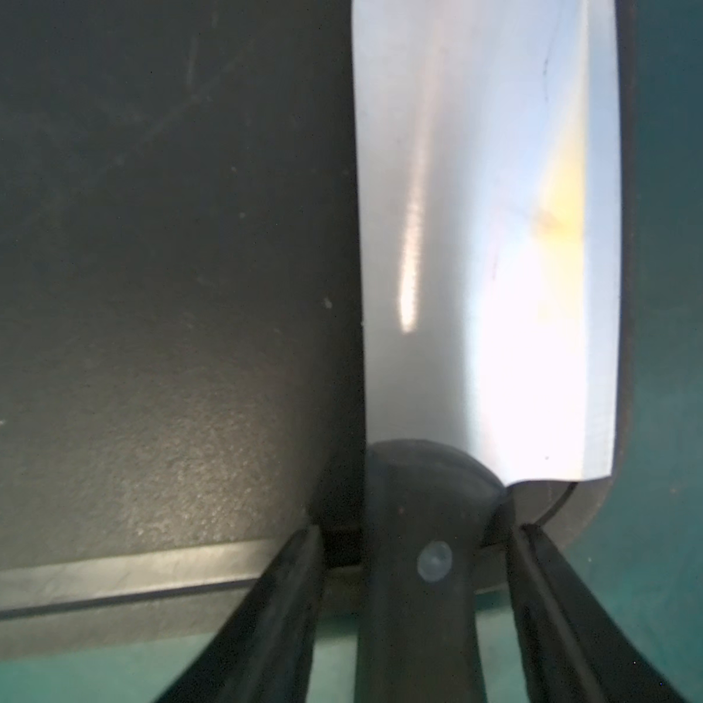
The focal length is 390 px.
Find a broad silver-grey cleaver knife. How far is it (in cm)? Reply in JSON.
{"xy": [486, 81], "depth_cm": 9.3}
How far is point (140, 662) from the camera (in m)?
0.097
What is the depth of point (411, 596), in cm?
8.3
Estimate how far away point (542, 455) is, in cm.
10.3
